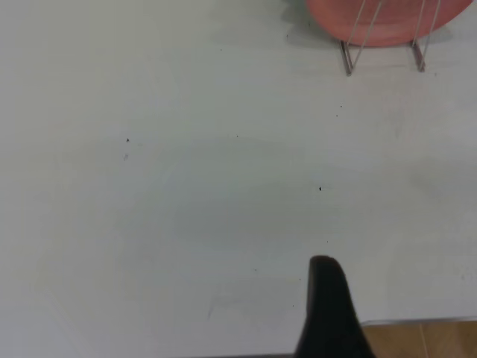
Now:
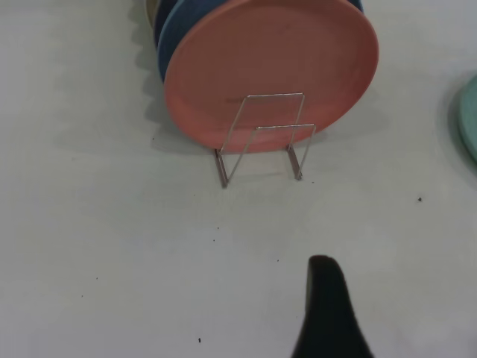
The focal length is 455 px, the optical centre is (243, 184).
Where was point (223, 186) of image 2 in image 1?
[348, 74]
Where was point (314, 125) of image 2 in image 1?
[439, 16]
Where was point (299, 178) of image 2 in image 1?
[422, 70]
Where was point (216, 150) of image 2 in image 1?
[343, 43]
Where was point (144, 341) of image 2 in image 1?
[274, 186]
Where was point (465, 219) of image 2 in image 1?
out of view
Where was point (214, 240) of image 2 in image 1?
[337, 116]
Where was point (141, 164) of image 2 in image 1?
[276, 55]
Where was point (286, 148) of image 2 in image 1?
[410, 44]
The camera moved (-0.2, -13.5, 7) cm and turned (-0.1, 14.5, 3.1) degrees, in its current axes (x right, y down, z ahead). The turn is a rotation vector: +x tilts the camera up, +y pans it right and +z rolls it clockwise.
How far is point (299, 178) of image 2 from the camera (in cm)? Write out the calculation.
Match in image 1: (422, 70)
Lens distortion: small
Without the rotation = (422, 70) rotated by (0.1, -14.5, -3.1) degrees = (293, 70)
Parallax in y = 70 - 178 = -108 px
Pixels from centre = 70 - 184 = -114 px
Depth = (focal length * move down - pixels from centre * move ahead) / parallax = (455 * (-13.5) - (-114) * 7) / (-108) = (-6142.5 - (-798)) / (-108) = -5344.5 / (-108) = 49.5 cm
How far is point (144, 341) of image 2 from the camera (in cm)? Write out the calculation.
Match in image 1: (274, 186)
Lens distortion: small
Without the rotation = (274, 186) rotated by (0.1, -14.5, -3.1) degrees = (158, 187)
Parallax in y = 187 - 341 = -154 px
Pixels from centre = 187 - 184 = 3 px
Depth = (focal length * move down - pixels from centre * move ahead) / parallax = (455 * (-13.5) - 3 * 7) / (-154) = (-6142.5 - 21) / (-154) = -6163.5 / (-154) = 40.0 cm
